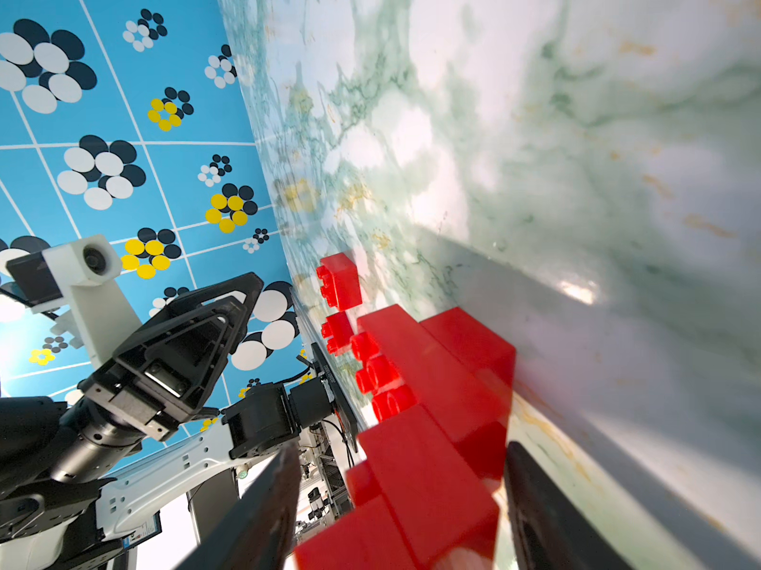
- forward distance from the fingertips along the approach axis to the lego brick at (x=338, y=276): 137 millimetres
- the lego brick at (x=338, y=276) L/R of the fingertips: left
